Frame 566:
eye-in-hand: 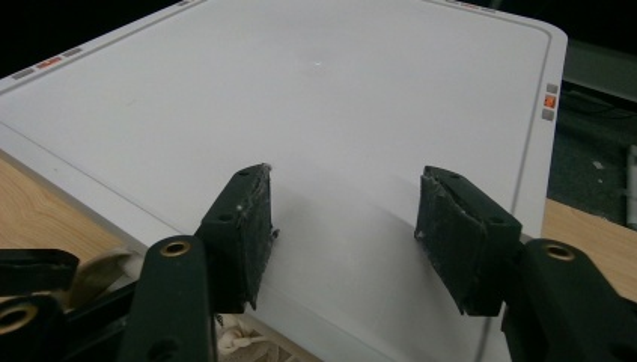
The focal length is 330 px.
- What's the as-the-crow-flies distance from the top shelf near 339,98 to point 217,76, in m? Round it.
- 0.07 metres
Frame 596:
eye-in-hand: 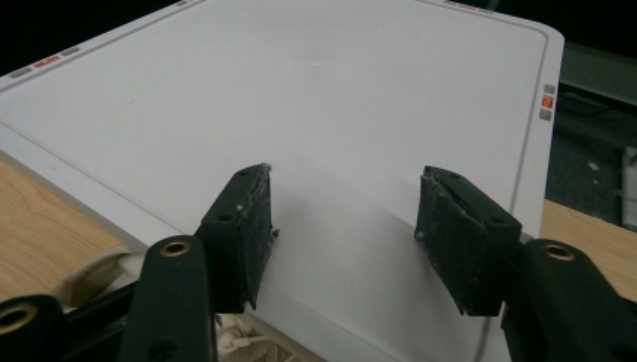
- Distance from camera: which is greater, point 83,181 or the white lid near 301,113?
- The white lid near 301,113
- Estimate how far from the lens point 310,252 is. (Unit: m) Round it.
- 0.11 metres
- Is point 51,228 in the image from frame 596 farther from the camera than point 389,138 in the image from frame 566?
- Yes
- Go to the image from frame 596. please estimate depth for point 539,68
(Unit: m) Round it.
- 0.19 metres
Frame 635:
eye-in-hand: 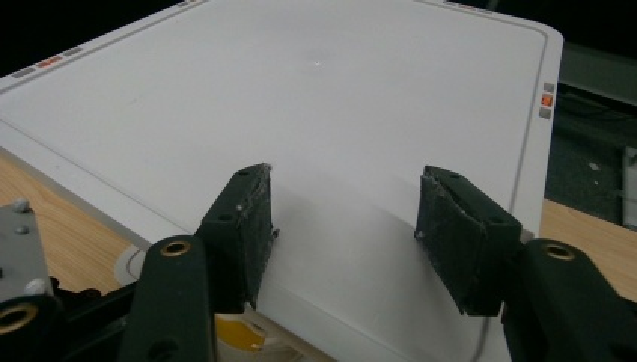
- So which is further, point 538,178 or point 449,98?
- Point 449,98
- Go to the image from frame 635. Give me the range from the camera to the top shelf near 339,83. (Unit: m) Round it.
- 0.17 metres
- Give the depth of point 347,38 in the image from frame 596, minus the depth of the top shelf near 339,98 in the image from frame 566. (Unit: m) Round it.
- 0.04 metres
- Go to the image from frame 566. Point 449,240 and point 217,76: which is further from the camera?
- Point 217,76
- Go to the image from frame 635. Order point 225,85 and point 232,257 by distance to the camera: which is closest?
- Point 232,257
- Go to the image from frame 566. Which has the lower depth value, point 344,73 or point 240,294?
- Point 240,294
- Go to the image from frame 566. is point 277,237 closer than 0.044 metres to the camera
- No
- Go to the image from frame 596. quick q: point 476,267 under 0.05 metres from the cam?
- No
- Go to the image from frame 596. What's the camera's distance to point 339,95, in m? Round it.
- 0.17 metres
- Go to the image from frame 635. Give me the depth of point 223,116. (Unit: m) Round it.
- 0.15 metres
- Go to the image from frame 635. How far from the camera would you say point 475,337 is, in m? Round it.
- 0.08 metres
